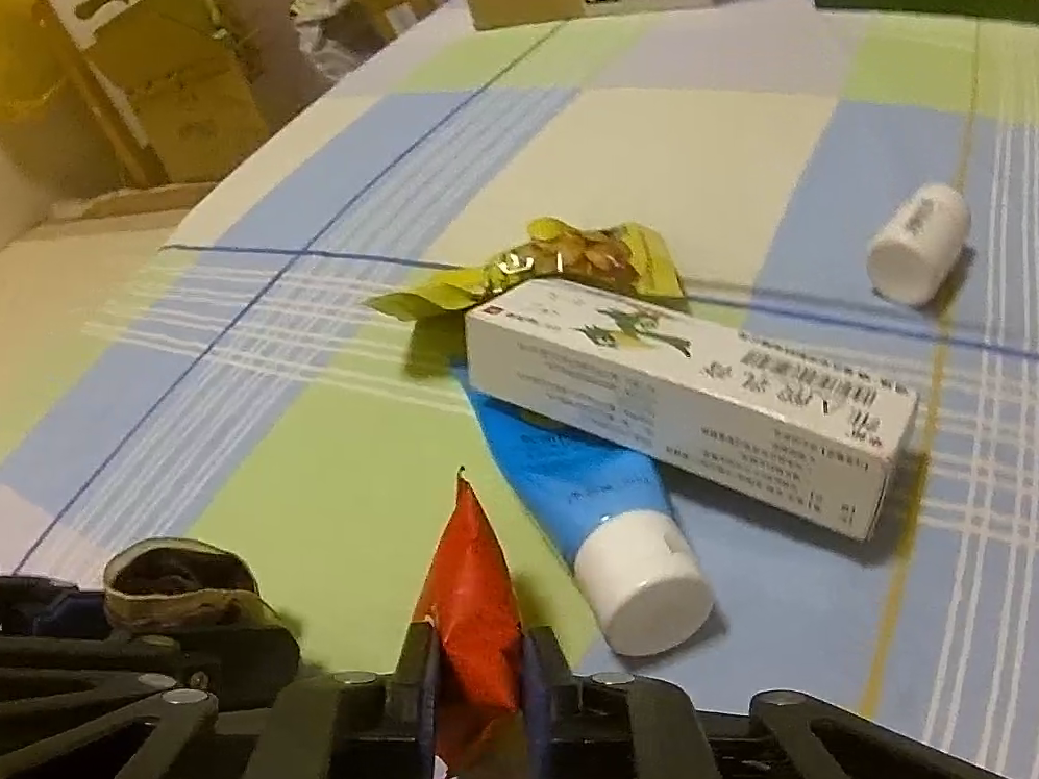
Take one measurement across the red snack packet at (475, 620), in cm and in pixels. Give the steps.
Real span ≈ 1.6 cm
Opposite edges: (434, 627), (520, 613)
Span in pixels = √((520 - 434)² + (627 - 613)²) = 87 px
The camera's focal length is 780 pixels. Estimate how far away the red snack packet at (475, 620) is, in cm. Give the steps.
Depth = focal length · real span / span in pixels = 780 · 1.6 / 87 = 14.3 cm
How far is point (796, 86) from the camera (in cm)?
35.7
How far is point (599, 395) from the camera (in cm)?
20.9
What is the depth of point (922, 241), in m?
0.219
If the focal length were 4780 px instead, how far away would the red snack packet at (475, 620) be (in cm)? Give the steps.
Depth = focal length · real span / span in pixels = 4780 · 1.6 / 87 = 87.9 cm
